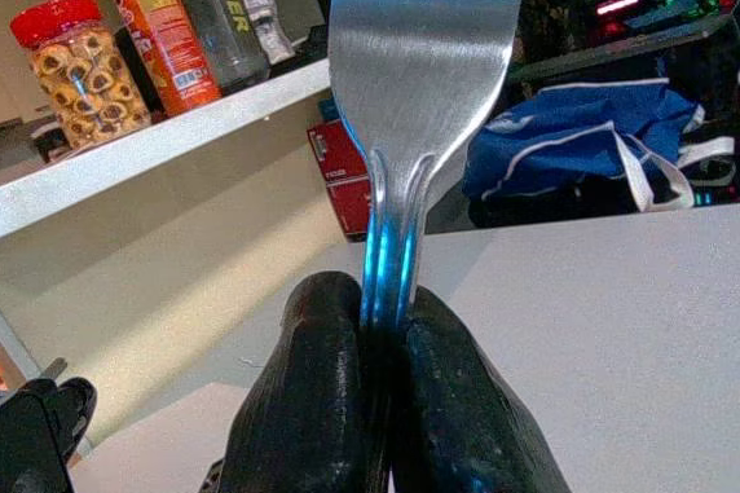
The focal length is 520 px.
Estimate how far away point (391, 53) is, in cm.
9.5
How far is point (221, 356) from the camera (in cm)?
72.3
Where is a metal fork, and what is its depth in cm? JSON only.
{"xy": [423, 70], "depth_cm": 9.4}
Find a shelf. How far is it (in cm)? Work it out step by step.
Pixel: (159, 141)
Opposite edges: (114, 141), (129, 178)
Size in pixels = sqrt((129 - 114)^2 + (178 - 141)^2) = 40 px
True size ≈ 3.4 cm
Depth = focal length * true size / size in pixels = 520 * 3.4 / 40 = 44.2 cm
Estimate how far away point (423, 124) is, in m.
0.092
